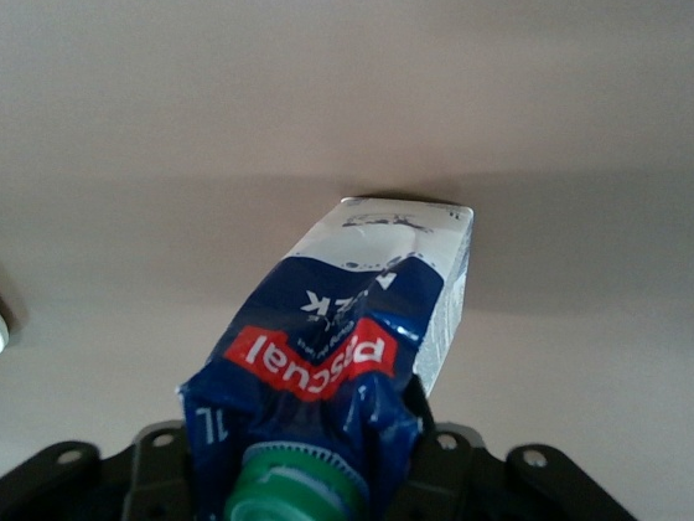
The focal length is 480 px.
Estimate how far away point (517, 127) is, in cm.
23.9
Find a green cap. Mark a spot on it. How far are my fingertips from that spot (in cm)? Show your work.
Where the fingertips would meet: pixel (321, 399), depth ≈ 16.4 cm
Green cap: pixel (284, 484), depth ≈ 10.1 cm
Forward = object depth - fingertip depth = 10.1 - 16.4 = -6.3 cm
Right of the fingertips ≈ -0.4 cm
Down from the fingertips ≈ -0.5 cm
Distance = √(forward² + right² + down²) = √((-6.3)² + (-0.4)² + (-0.5)²) = 6.3 cm
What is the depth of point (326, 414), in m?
0.113
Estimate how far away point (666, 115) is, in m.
0.225
